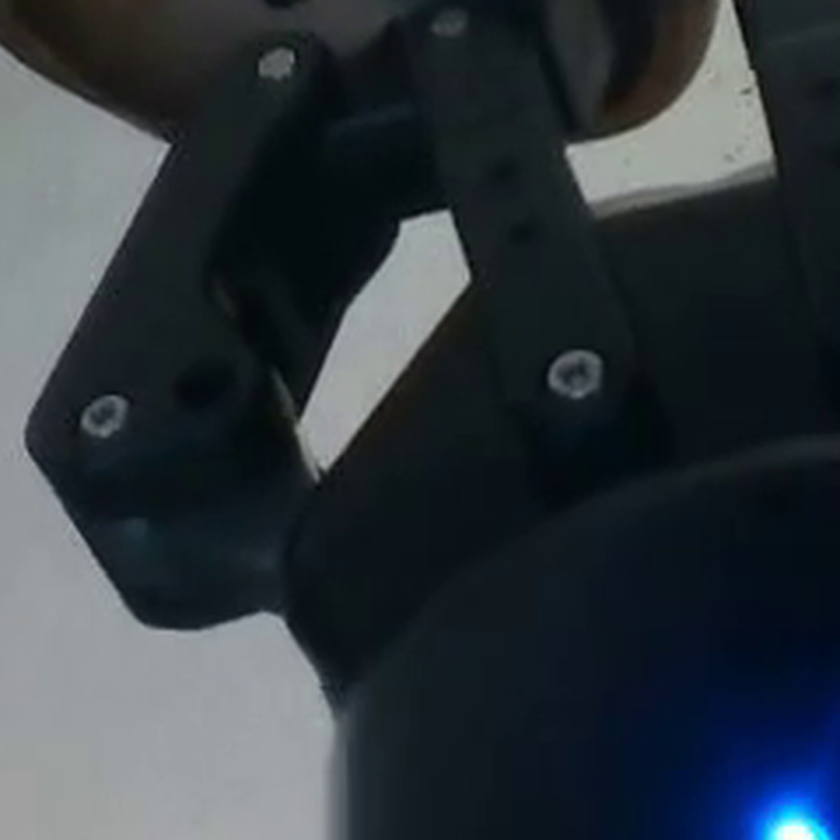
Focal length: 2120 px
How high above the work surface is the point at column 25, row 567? approx. 0.000 meters
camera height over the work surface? approx. 0.360 meters
